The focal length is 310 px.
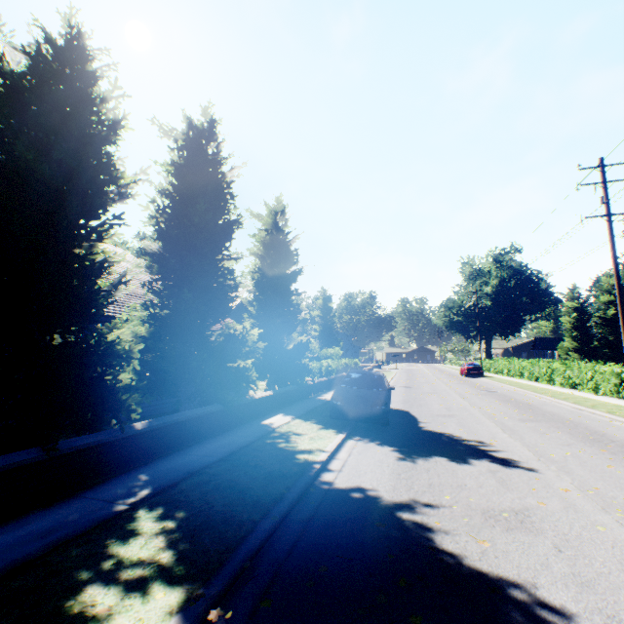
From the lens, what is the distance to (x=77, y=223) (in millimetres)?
6469

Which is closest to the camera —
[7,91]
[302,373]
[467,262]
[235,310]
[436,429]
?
[7,91]

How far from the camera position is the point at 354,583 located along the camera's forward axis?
10.1ft

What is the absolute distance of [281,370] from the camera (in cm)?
1614

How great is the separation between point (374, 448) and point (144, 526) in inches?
208

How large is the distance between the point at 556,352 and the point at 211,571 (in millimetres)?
82825

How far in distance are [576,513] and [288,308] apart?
42.9 ft

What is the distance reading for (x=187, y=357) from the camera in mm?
9000

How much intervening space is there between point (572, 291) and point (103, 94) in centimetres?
5485

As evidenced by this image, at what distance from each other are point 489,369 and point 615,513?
4236 cm

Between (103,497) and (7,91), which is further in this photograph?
(7,91)

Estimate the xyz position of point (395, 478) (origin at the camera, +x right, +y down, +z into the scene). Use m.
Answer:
(1.54, 3.07, 5.77)

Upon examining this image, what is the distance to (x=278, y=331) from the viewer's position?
1538cm

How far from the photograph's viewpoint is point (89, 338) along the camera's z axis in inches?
211

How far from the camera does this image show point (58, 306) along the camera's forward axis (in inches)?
214

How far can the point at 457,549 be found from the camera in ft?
11.9

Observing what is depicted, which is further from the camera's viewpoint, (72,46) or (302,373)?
(302,373)

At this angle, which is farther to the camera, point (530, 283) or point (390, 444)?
point (530, 283)

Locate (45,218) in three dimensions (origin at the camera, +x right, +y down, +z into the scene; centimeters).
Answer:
(-485, -169, 567)

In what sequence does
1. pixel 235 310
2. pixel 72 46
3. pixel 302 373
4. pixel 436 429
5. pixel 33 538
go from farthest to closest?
pixel 235 310 > pixel 302 373 > pixel 436 429 > pixel 72 46 > pixel 33 538

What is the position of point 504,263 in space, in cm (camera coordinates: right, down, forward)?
(3576, -896, 5794)

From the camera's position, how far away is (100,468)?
544 cm

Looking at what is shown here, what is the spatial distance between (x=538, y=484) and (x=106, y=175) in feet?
32.6
